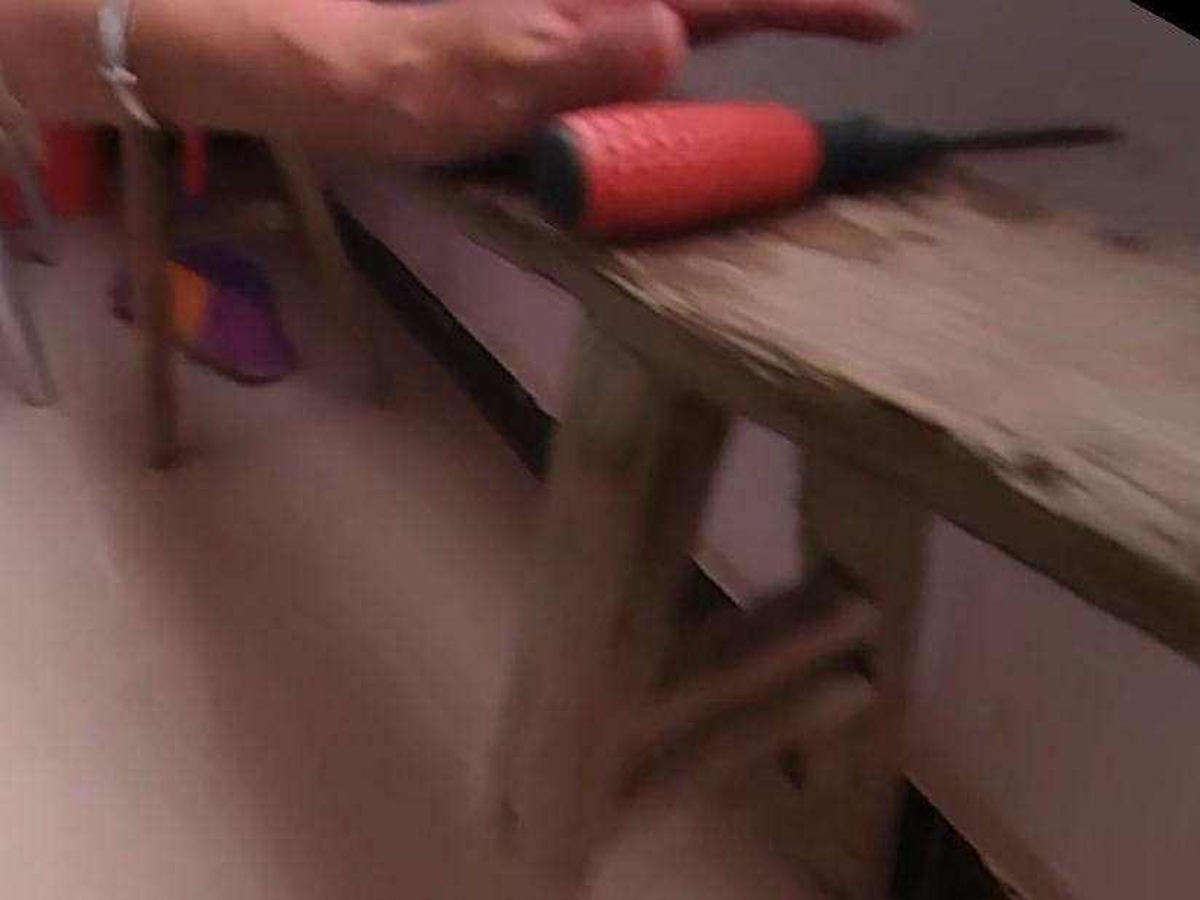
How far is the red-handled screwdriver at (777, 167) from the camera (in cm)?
24.7
